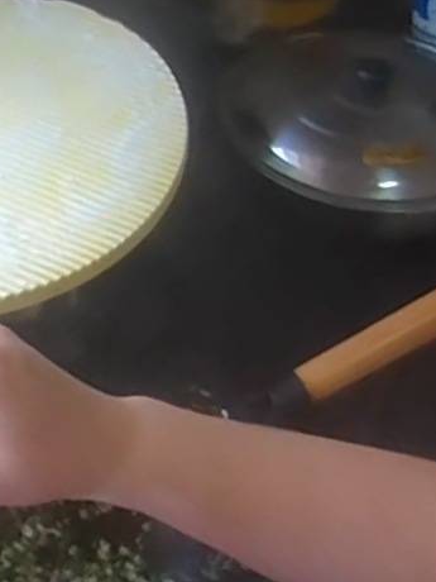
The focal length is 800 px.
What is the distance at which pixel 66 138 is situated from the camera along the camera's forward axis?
674 mm

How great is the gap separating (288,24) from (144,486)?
43.60 inches

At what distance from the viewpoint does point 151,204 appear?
0.626m

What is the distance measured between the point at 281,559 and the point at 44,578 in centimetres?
29.8

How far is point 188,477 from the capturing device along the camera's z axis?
360 millimetres

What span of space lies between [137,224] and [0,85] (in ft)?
0.703

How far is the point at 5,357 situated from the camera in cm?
32.0

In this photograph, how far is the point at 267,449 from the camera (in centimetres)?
38.0

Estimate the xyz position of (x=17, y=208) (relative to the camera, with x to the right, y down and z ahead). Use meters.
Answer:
(-0.157, -0.065, 0.623)

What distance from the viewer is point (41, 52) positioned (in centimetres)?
73.4

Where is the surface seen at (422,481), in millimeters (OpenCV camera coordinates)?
(96, 89, 393)

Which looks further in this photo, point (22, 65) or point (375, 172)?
point (375, 172)

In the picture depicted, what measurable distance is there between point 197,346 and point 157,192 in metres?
0.293

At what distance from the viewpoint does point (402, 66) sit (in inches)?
35.22

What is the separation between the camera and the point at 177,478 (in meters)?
0.357

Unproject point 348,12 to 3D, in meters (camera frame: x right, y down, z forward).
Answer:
(0.212, -0.454, 1.278)

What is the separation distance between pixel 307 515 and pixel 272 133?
559mm

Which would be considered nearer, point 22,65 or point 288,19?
point 22,65

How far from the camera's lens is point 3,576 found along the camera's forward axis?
613 millimetres

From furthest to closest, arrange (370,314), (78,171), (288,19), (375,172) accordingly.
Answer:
1. (288,19)
2. (370,314)
3. (375,172)
4. (78,171)

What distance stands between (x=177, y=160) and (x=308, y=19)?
29.47 inches

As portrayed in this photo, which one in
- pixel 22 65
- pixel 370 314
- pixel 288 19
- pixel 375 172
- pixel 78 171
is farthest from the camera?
pixel 288 19
